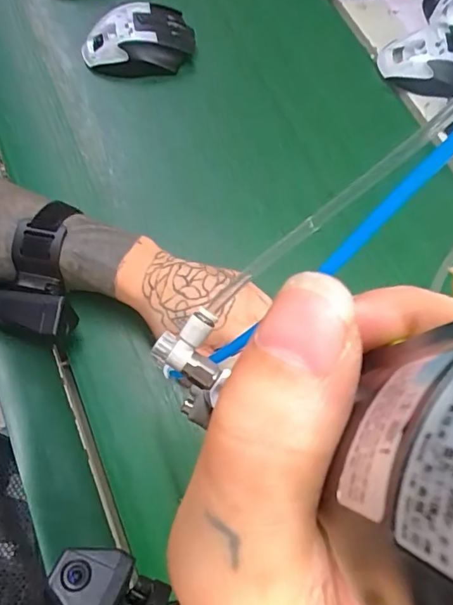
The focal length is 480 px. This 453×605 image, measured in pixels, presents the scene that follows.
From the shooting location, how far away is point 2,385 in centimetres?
36.2

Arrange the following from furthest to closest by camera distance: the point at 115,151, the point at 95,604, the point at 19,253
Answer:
the point at 115,151
the point at 19,253
the point at 95,604

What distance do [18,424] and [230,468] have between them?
0.325 metres

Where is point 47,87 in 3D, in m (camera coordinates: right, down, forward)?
(-0.189, -0.227, 0.485)

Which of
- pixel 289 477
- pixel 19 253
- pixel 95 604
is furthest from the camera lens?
pixel 19 253

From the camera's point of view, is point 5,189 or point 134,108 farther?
point 134,108

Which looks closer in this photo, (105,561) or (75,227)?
(105,561)

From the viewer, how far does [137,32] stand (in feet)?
1.525

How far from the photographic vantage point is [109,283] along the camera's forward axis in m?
0.349

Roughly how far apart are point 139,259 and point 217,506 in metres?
0.283

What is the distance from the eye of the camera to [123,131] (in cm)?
60.8

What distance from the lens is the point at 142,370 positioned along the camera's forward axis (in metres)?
0.390

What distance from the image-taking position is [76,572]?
0.626 ft

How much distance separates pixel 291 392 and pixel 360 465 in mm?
14

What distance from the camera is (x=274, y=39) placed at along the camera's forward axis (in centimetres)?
56.3

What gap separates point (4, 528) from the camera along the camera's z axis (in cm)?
40.7

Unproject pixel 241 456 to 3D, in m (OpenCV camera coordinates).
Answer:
(0.002, 0.024, 0.075)

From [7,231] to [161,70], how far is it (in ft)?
0.850

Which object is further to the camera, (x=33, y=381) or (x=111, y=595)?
(x=33, y=381)

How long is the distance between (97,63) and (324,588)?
0.510 meters

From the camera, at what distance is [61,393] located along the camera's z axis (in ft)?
1.213

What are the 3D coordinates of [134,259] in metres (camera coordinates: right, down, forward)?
(-0.068, -0.032, 0.347)

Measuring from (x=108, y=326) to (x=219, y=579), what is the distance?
320 millimetres
